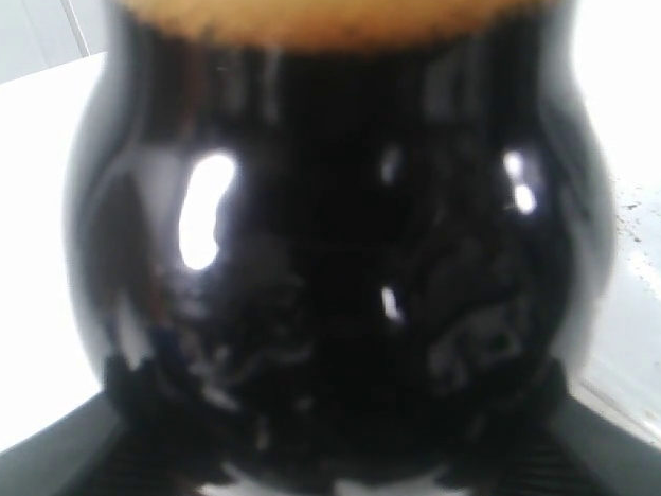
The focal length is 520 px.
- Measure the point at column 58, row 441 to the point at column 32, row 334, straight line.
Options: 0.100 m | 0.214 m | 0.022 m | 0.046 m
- 0.214 m
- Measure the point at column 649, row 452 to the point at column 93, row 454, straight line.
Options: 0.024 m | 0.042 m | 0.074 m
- 0.074 m
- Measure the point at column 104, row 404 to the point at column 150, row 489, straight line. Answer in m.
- 0.015 m
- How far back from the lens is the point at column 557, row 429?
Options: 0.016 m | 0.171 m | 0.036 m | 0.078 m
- 0.078 m
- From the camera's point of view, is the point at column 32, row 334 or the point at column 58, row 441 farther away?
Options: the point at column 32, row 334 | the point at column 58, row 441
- the point at column 32, row 334
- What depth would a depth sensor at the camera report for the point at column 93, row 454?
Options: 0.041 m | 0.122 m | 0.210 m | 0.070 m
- 0.070 m
